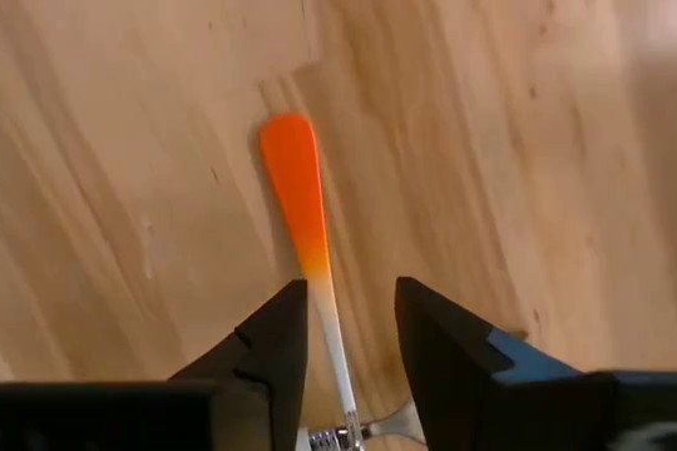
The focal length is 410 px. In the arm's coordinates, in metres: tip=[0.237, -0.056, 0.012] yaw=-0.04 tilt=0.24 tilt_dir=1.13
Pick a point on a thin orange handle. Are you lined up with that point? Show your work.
Thin orange handle: at (306, 219)
Where the gripper would land: (339, 270)
Error right in the image ≈ -0.012 m
Error up in the image ≈ 0.018 m
Image right, in the arm's axes = (cos(yaw), sin(yaw)) = (cos(-0.04), sin(-0.04)) = (0.999, -0.040)
Image up, in the arm's axes = (-sin(yaw), cos(yaw)) = (0.040, 0.999)
Move = error right × image right + error up × image up = -0.012 × (0.999, -0.040) + 0.018 × (0.040, 0.999) = (-0.011, 0.018) m
Goal = tip + move = (0.237, -0.056) + (-0.011, 0.018) = (0.226, -0.038) m
Length of the move = √((-0.011)² + 0.018²) = 0.021 m
Lined up (within 0.02 m)? 0.021 ≥ 0.02, so no
